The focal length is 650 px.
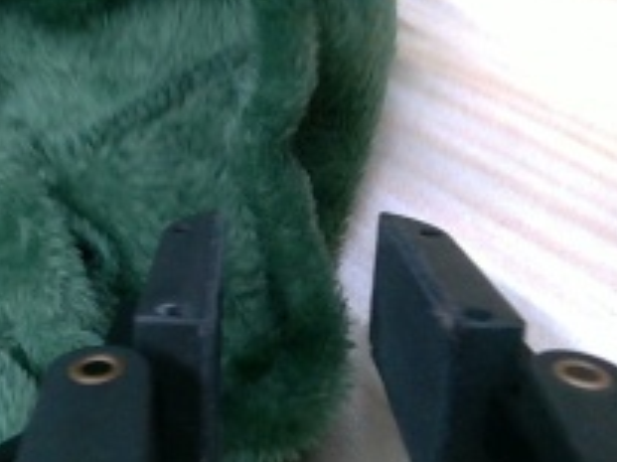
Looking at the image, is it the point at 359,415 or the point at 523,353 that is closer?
the point at 523,353

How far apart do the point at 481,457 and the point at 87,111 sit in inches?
3.84

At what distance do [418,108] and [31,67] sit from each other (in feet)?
0.28

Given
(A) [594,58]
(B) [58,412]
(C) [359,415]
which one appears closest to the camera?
(B) [58,412]

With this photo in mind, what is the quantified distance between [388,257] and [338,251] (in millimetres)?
30

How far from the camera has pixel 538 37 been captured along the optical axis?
156 millimetres

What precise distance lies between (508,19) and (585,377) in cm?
10.9

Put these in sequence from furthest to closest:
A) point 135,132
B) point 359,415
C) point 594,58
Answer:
point 594,58, point 135,132, point 359,415

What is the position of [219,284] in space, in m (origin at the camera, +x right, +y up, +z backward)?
(-0.011, -0.007, -0.081)

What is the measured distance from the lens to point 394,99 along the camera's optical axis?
149mm

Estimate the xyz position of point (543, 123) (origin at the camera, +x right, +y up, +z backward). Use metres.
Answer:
(0.050, 0.023, -0.146)

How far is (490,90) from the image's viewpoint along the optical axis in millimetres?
150

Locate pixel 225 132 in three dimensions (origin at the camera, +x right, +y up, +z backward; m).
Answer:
(-0.016, 0.019, -0.124)

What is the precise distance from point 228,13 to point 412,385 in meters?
0.09

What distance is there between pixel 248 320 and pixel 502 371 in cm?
4.2

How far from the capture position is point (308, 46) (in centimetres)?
9.6

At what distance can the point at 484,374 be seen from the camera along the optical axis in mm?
74

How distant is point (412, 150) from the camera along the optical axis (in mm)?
144

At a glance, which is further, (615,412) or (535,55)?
(535,55)

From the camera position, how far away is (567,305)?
5.08 inches

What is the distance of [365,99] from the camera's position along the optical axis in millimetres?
124

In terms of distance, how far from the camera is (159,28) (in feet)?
0.44

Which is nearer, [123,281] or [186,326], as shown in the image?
[186,326]
